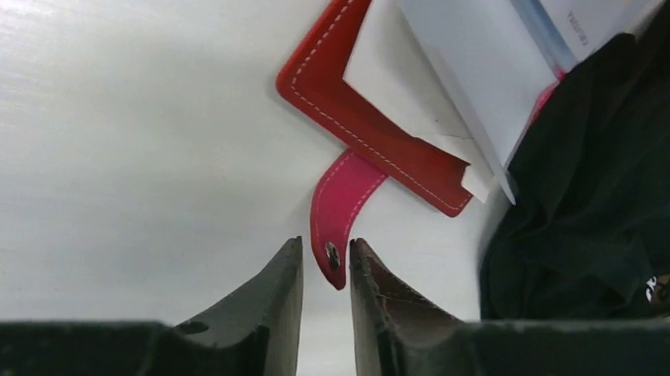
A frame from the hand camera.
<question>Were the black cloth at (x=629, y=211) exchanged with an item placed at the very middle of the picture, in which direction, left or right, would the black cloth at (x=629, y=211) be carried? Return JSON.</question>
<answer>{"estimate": "left"}</answer>
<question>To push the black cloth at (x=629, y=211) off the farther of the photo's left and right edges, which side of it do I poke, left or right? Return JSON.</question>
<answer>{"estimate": "right"}</answer>
